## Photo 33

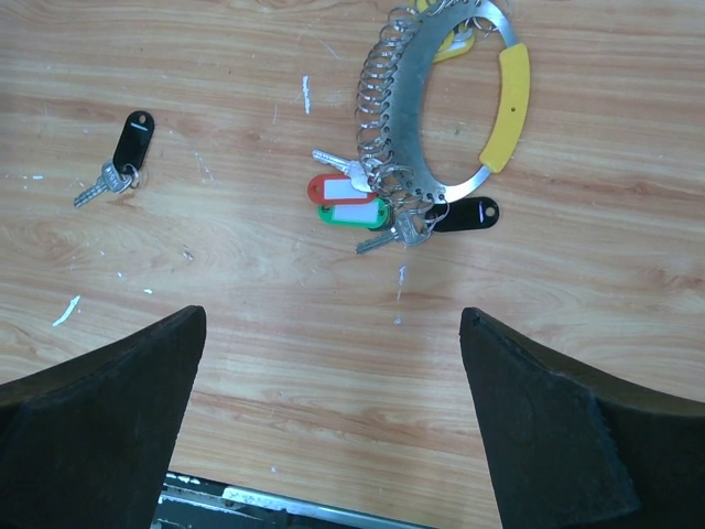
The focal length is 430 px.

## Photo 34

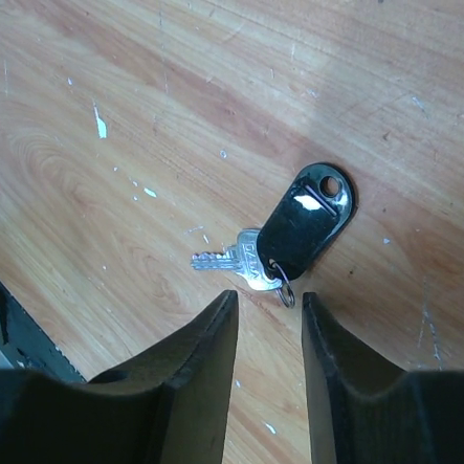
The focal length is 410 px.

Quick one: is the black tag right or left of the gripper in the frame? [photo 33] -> Left.
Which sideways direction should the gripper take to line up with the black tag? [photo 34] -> Right.
